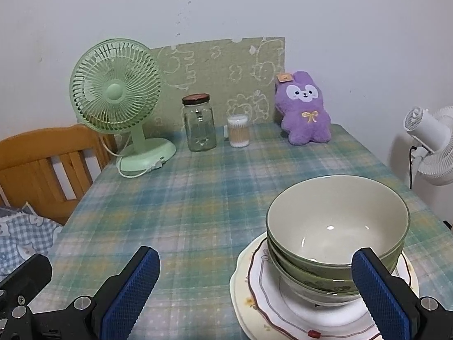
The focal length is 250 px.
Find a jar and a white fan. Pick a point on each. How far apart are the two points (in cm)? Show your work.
Jar: at (198, 114), depth: about 59.1 cm
White fan: at (447, 134), depth: about 63.8 cm
Difference in the image plane: about 75.9 cm
Depth difference = 63.8 - 59.1 = 4.7 cm
Total distance = sqrt(difference in the image plane^2 + depth difference^2) = sqrt(75.9^2 + 4.7^2) = 76.0 cm
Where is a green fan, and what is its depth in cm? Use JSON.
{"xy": [116, 79], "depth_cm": 42.6}
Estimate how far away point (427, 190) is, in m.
1.031
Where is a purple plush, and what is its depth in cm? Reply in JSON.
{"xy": [298, 99], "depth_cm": 63.7}
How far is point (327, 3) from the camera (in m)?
0.594
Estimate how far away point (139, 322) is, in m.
0.245
